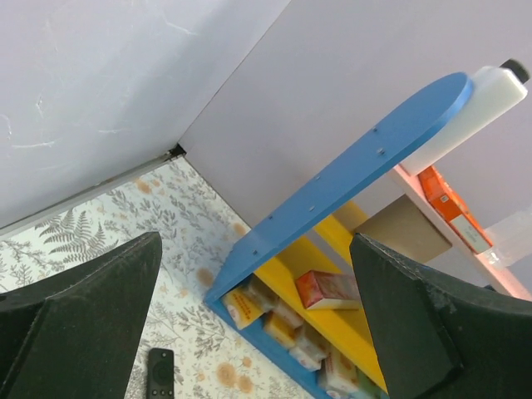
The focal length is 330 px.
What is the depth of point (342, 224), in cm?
53.2
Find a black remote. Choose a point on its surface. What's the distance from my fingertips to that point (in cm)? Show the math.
Where the fingertips would meet: at (256, 242), depth ~ 14.9 cm
Black remote: at (163, 371), depth ~ 45.9 cm
Forward = object depth - fingertip depth = 45.9 - 14.9 = 31.0 cm
Right of the fingertips ~ -13.5 cm
Down from the fingertips ~ 22.3 cm
Straight-line distance = sqrt(forward**2 + right**2 + down**2) = sqrt(31.0**2 + (-13.5)**2 + 22.3**2) = 40.5 cm
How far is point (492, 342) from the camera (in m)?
0.06
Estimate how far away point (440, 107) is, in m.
0.39
